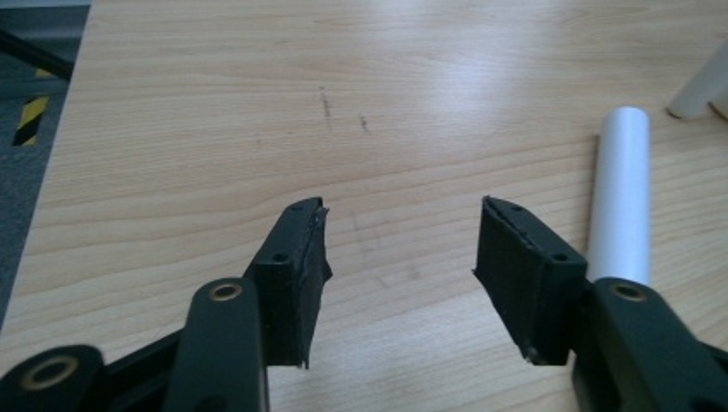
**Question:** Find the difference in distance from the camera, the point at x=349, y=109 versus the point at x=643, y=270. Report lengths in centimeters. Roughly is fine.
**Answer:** 7 cm

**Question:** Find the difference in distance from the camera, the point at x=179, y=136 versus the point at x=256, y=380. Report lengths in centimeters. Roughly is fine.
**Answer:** 16 cm

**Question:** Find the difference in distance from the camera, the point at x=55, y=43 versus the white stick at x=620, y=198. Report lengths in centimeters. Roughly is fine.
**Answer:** 90 cm

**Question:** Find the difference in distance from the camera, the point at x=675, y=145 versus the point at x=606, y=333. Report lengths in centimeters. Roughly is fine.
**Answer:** 19 cm

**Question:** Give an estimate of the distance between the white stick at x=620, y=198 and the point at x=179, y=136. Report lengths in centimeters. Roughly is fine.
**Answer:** 24 cm

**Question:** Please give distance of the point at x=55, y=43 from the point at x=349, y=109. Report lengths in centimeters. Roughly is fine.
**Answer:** 130 cm

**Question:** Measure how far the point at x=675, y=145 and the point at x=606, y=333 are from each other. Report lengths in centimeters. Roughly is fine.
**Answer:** 26 cm

